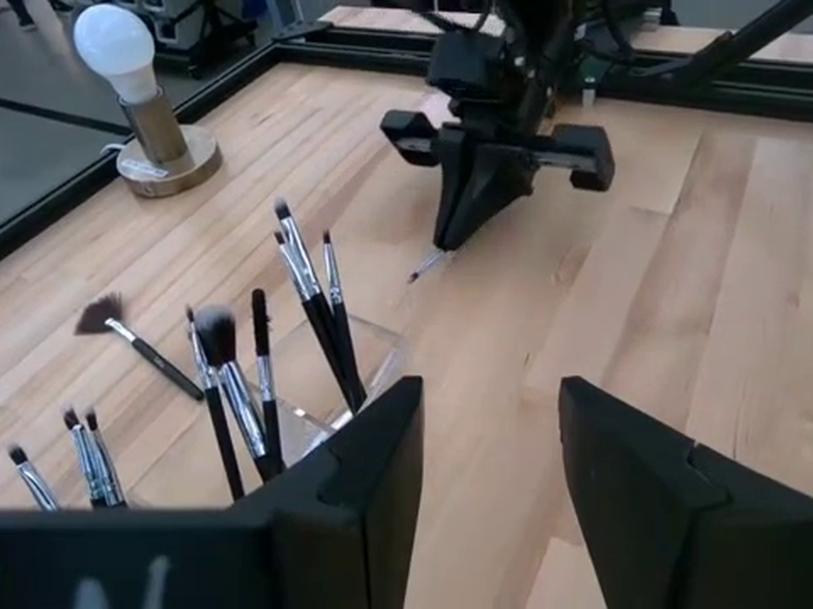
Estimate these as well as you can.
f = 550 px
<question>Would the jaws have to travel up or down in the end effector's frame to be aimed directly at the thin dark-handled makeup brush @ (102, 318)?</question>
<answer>down</answer>
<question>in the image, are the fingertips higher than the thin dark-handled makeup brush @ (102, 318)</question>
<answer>No.</answer>
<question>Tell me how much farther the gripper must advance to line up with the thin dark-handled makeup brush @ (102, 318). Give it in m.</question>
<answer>0.295</answer>
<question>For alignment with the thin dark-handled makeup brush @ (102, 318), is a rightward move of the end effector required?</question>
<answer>No.</answer>
